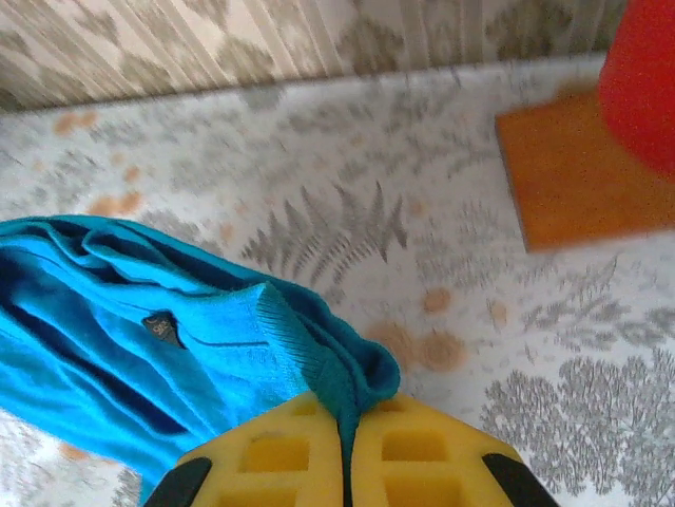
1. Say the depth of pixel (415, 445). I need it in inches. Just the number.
3
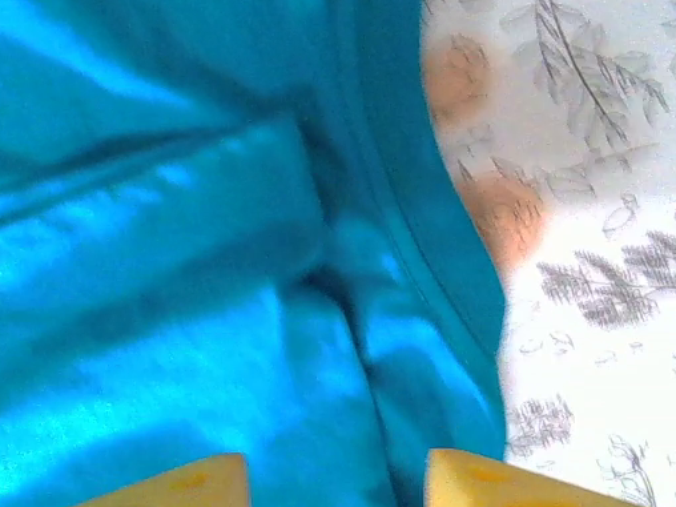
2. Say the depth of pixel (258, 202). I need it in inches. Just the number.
6
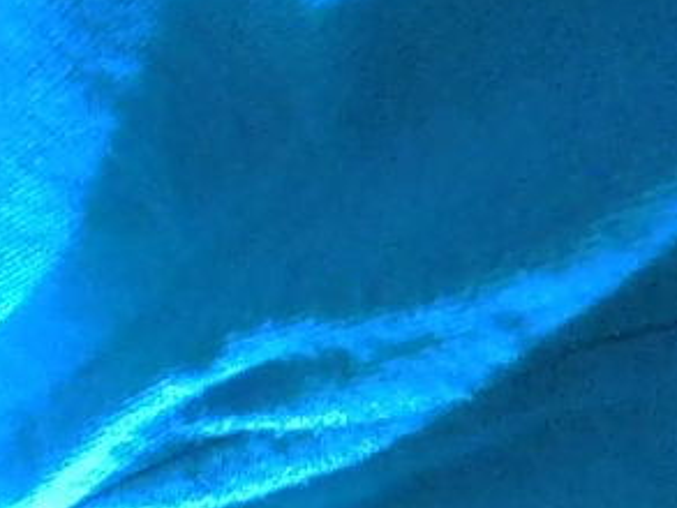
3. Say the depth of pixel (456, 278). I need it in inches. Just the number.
3
